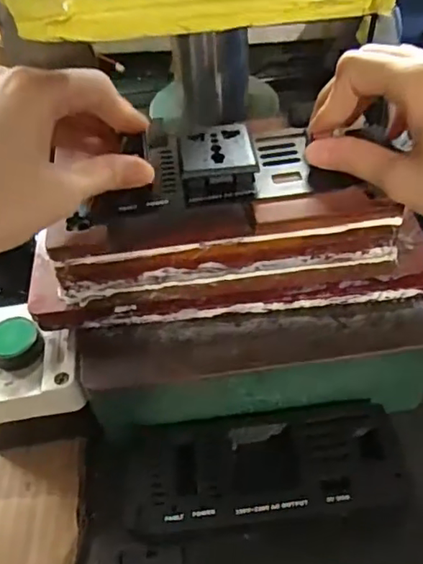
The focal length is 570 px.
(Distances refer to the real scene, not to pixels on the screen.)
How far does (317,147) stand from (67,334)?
0.558 feet

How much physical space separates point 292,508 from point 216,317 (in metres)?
0.108

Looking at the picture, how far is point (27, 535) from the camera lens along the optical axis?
0.299m

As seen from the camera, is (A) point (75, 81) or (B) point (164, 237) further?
(B) point (164, 237)

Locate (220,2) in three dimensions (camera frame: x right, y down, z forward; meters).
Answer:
(0.004, -0.106, 0.226)

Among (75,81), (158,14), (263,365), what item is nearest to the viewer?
(158,14)

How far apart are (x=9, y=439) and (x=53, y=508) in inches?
1.99

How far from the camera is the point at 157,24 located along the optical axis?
0.746 ft

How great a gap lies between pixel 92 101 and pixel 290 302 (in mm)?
139

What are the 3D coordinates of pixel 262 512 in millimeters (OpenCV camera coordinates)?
(26, 117, 280)

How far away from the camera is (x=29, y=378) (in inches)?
12.18

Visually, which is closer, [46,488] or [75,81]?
[75,81]

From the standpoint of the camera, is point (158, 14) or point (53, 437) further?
point (53, 437)

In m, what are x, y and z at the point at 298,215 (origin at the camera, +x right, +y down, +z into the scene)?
(0.044, -0.033, 0.291)

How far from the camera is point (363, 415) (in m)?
0.310

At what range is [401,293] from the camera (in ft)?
1.008

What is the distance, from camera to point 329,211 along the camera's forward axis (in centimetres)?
29.0

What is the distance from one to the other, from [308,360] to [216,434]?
6.6 centimetres

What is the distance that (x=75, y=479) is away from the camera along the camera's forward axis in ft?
1.043

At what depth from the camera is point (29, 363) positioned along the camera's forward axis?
31.4cm

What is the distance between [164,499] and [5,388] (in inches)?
4.11

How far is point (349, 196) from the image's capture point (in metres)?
0.290

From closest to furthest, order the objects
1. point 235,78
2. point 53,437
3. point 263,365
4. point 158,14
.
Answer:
point 158,14 < point 263,365 < point 53,437 < point 235,78
